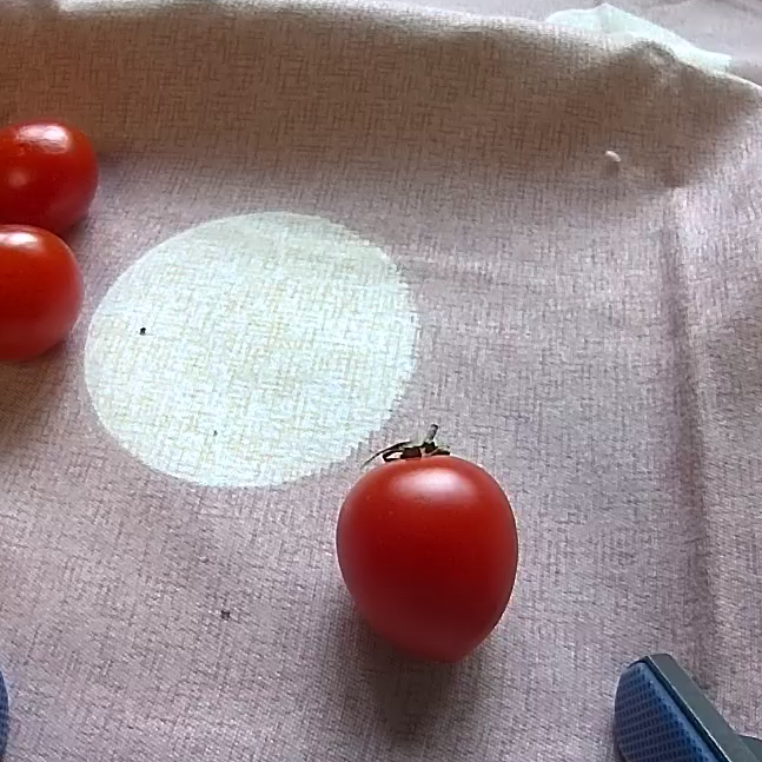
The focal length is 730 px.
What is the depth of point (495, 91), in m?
0.155
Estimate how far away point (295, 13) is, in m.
0.155
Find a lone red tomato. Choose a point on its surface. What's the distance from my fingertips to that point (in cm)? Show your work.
Where the fingertips would meet: pixel (324, 651), depth ~ 12.9 cm
Lone red tomato: pixel (428, 557), depth ~ 9.9 cm
Forward = object depth - fingertip depth = 9.9 - 12.9 = -3.0 cm
Right of the fingertips ~ 1.4 cm
Down from the fingertips ~ -2.2 cm
Total distance = sqrt(forward**2 + right**2 + down**2) = sqrt((-3.0)**2 + 1.4**2 + (-2.2)**2) = 4.0 cm
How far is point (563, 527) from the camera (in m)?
0.120
